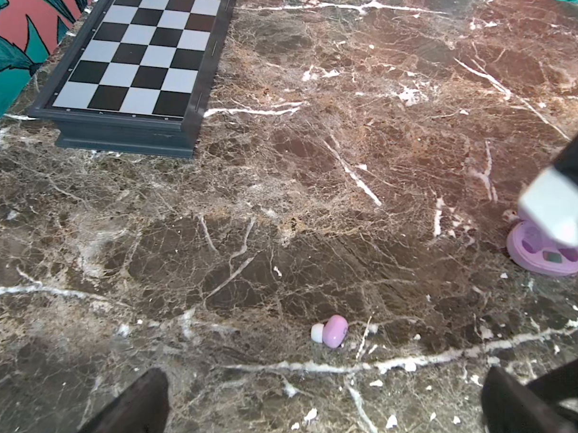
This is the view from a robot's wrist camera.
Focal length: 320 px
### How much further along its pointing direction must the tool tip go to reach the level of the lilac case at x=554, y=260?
15.1 centimetres

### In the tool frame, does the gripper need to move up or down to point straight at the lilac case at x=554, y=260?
down

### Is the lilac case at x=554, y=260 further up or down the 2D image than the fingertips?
up

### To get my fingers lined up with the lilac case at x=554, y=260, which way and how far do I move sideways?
right 19.4 centimetres

